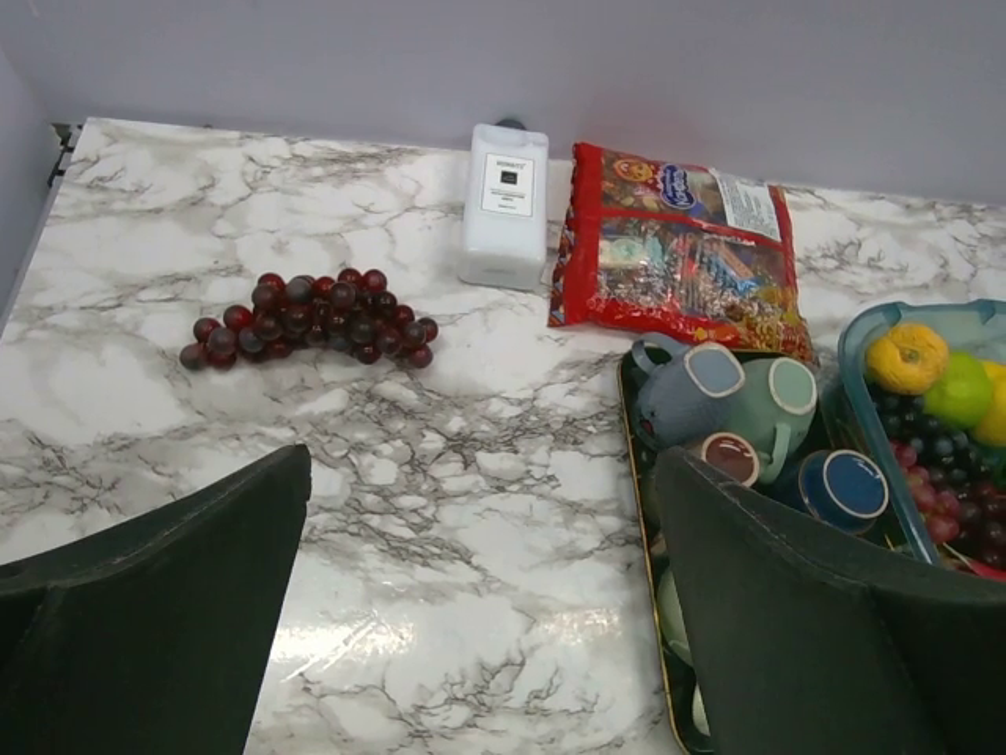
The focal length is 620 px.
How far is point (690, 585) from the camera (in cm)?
12.4
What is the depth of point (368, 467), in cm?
46.5
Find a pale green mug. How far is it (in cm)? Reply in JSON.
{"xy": [774, 408], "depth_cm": 47.5}
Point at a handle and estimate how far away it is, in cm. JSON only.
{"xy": [657, 338], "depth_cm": 48.8}
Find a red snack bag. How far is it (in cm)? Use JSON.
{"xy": [676, 250], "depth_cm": 56.2}
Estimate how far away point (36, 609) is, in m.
0.065
